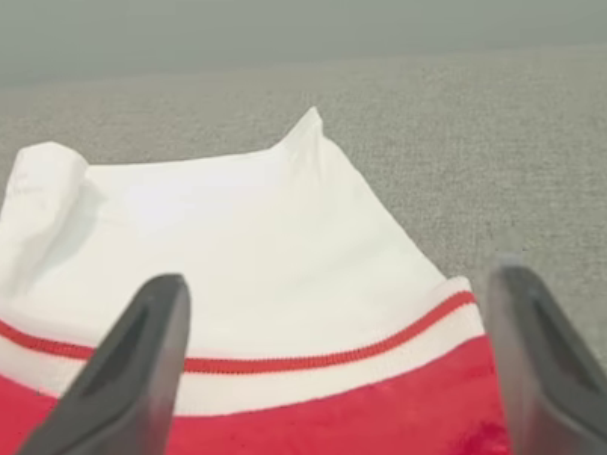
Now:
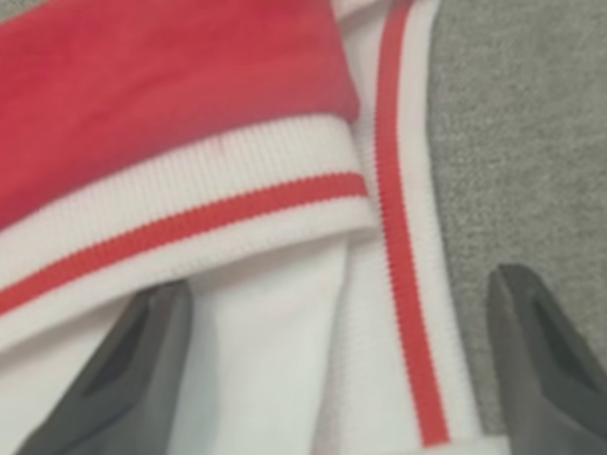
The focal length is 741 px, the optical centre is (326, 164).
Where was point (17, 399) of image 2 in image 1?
out of view
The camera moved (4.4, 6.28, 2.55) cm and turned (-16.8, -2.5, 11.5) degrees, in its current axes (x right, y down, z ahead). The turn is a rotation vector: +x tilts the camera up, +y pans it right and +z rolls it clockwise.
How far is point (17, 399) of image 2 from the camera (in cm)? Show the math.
Match in image 1: out of view, so can't triangulate
Depth by eye ≈ 10.2 cm
